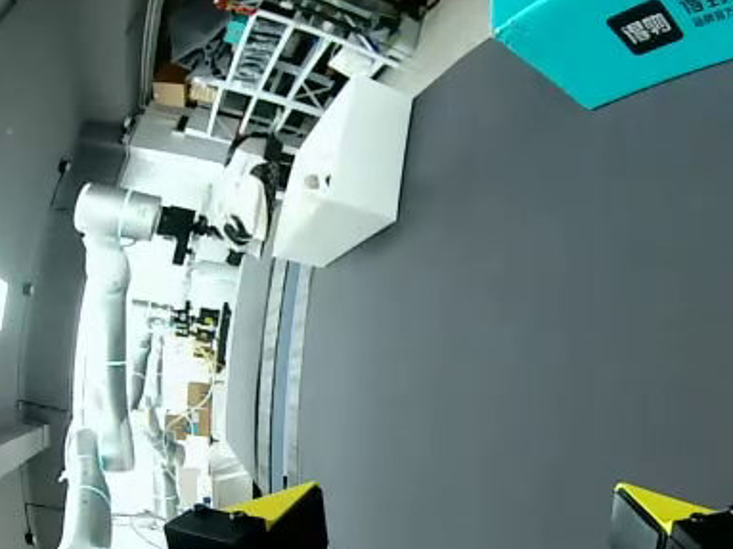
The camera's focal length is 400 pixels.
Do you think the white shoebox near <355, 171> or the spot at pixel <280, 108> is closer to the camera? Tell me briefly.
Looks like the white shoebox near <355, 171>.

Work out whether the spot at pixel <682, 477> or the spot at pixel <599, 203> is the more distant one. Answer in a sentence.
The spot at pixel <599, 203> is deeper.

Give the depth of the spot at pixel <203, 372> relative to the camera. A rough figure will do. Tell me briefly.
4286 millimetres or so.

